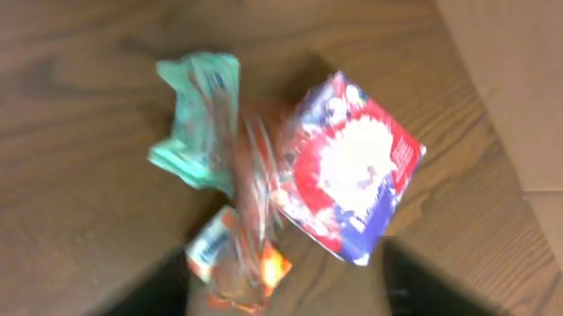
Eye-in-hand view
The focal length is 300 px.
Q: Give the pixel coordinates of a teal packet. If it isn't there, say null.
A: <200, 122>
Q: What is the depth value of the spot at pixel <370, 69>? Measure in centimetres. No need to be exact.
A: Approximately 34 cm.
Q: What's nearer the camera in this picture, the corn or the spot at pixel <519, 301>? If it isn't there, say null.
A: null
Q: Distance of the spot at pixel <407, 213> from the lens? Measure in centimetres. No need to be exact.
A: I'd say 34 cm.
